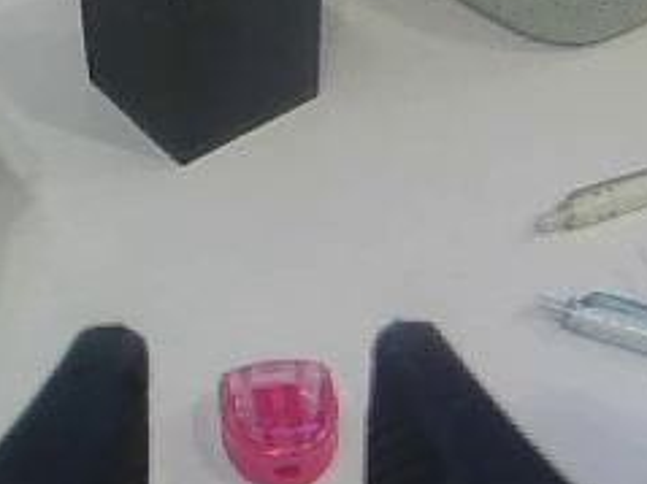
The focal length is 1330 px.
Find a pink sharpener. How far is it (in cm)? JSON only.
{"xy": [280, 423], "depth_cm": 40.9}
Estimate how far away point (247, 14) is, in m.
0.502
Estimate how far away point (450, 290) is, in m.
0.471
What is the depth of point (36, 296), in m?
0.475
